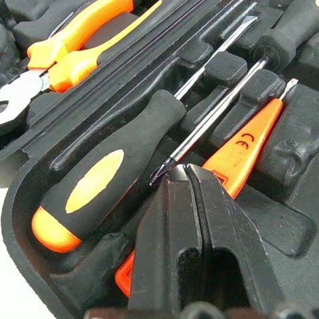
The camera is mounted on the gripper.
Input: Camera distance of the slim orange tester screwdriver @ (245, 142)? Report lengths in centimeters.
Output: 10.7
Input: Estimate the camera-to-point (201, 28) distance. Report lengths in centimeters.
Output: 14.8
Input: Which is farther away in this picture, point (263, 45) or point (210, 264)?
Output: point (263, 45)
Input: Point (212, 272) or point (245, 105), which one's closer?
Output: point (212, 272)
